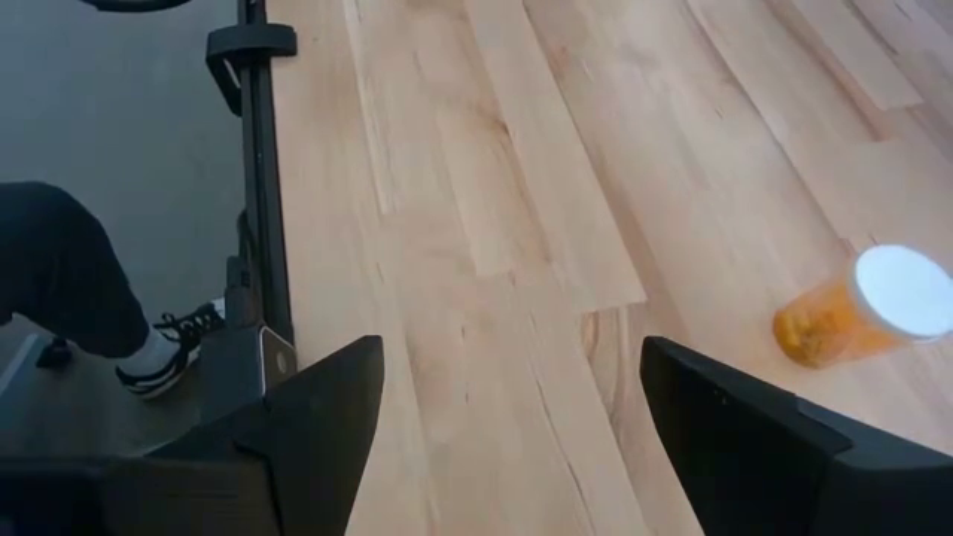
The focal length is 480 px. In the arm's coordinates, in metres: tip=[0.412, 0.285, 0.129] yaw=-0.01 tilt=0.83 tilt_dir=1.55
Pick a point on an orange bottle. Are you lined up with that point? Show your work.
Orange bottle: pixel (879, 310)
Where the gripper would land if lowered straight down: (491, 439)
Gap right in the image ≈ 0.165 m
Gap up in the image ≈ 0.046 m
Image right, in the arm's axes = (cos(yaw), sin(yaw)) = (cos(-0.01), sin(-0.01)) = (1.000, -0.010)
Image up, in the arm's axes = (-sin(yaw), cos(yaw)) = (0.010, 1.000)
Move = gap right × image right + gap up × image up = 0.165 × (1.000, -0.010) + 0.046 × (0.010, 1.000) = (0.165, 0.044) m
New position = tip + move = (0.412, 0.285) + (0.165, 0.044) = (0.577, 0.329) m
Length of the move = √(0.165² + 0.044²) = 0.171 m
Lined up (within 0.02 m)? 0.171 ≥ 0.02, so no
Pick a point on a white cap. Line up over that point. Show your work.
White cap: pixel (901, 282)
Where the gripper would land if lowered straight down: (491, 439)
Gap right in the image ≈ 0.179 m
Gap up in the image ≈ 0.059 m
Image right, in the arm's axes = (cos(yaw), sin(yaw)) = (cos(-0.01), sin(-0.01)) = (1.000, -0.010)
Image up, in the arm's axes = (-sin(yaw), cos(yaw)) = (0.010, 1.000)
Move = gap right × image right + gap up × image up = 0.179 × (1.000, -0.010) + 0.059 × (0.010, 1.000) = (0.180, 0.057) m
New position = tip + move = (0.412, 0.285) + (0.180, 0.057) = (0.592, 0.342) m
Length of the move = √(0.180² + 0.057²) = 0.189 m
Already lined up (within 0.02 m)? 0.189 ≥ 0.02, so no
